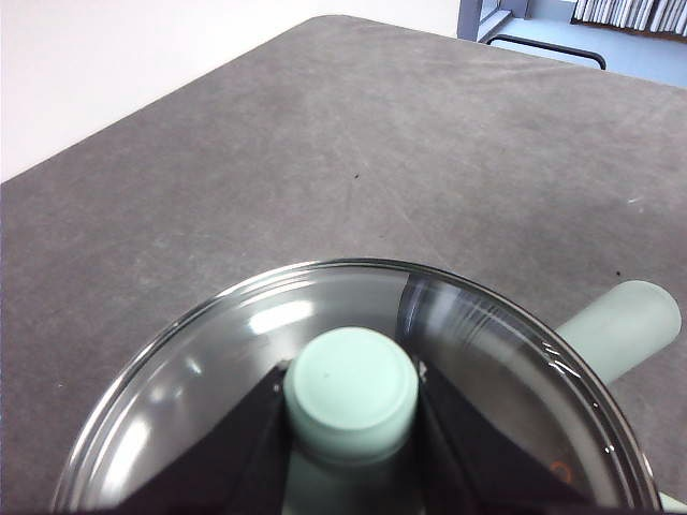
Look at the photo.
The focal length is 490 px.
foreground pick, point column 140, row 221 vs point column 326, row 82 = point column 140, row 221
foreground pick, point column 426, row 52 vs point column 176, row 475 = point column 176, row 475
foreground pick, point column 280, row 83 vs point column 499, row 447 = point column 499, row 447
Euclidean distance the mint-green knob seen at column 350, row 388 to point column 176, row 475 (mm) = 35
